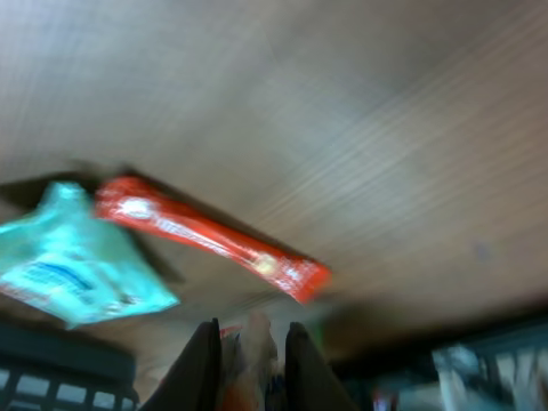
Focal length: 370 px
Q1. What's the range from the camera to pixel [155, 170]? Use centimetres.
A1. 19.0 centimetres

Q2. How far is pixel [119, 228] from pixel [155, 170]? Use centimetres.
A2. 5.5 centimetres

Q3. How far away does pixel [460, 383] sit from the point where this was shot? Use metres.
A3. 0.330 metres

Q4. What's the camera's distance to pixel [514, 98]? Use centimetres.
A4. 15.5 centimetres

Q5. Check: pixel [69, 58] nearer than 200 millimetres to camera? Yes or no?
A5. Yes

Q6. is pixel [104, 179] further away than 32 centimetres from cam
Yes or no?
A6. No

